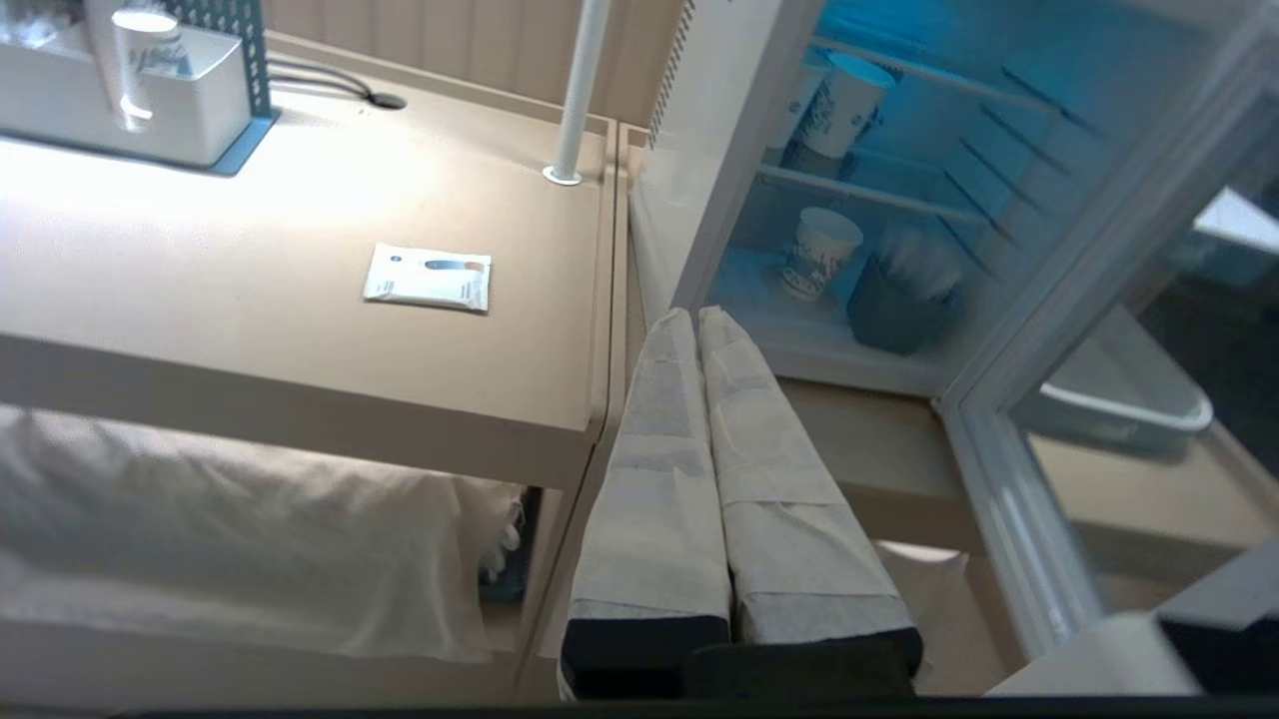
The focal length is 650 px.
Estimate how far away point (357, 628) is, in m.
0.900
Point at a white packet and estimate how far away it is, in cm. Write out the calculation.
Pixel: (437, 278)
Edge pixels: (368, 271), (487, 285)
Apparent size = √((487 - 368)² + (285 - 271)²) = 120 px
Actual size ≈ 12.3 cm
Distance = focal length × actual size / apparent size = 650 × 12.3 / 120 = 66.6 cm
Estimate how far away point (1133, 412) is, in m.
0.792
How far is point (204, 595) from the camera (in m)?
0.878
